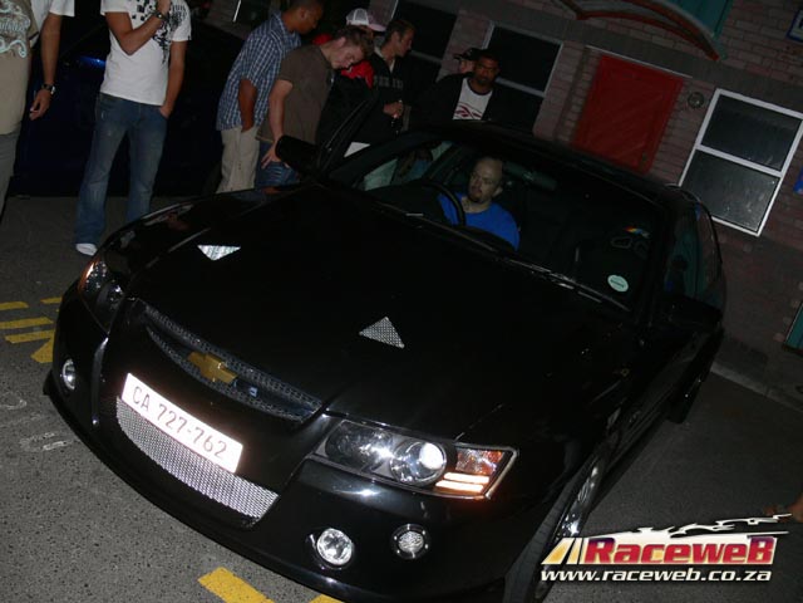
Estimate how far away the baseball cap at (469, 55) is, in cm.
630.0
